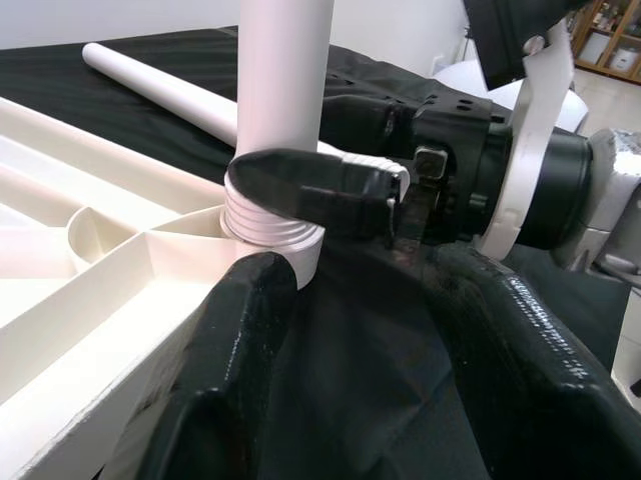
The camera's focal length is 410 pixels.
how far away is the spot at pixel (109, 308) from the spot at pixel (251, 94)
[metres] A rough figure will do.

0.11 metres

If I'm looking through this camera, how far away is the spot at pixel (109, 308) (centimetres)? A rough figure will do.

17 centimetres

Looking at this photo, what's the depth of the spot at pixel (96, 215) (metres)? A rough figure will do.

0.21 metres

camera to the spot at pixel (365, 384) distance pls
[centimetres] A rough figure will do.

20 centimetres

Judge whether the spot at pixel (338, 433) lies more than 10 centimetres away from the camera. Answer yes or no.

Yes

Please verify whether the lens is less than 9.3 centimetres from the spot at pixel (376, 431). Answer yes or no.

No

